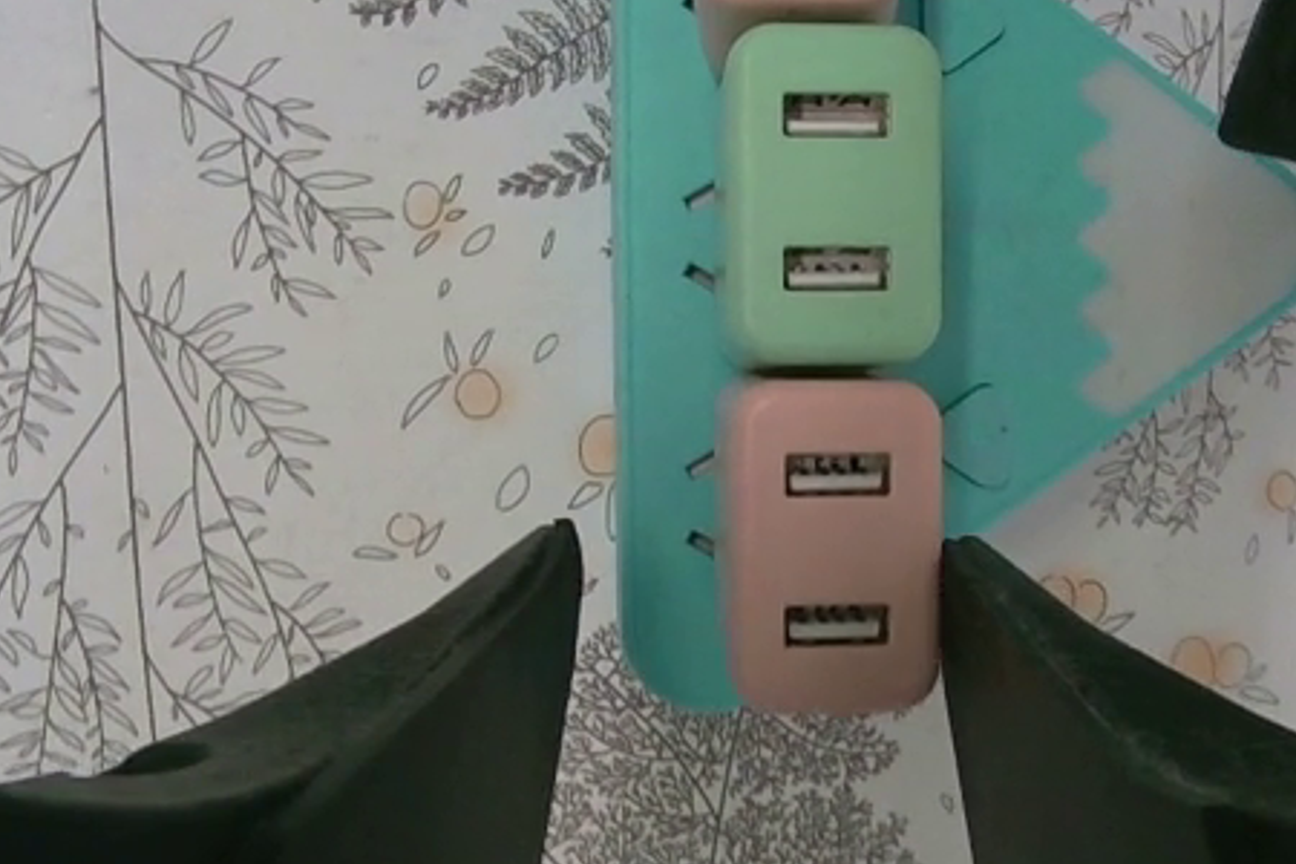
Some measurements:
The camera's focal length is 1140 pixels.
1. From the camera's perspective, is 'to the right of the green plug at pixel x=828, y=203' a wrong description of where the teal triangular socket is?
no
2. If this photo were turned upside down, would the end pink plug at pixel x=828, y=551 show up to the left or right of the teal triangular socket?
right
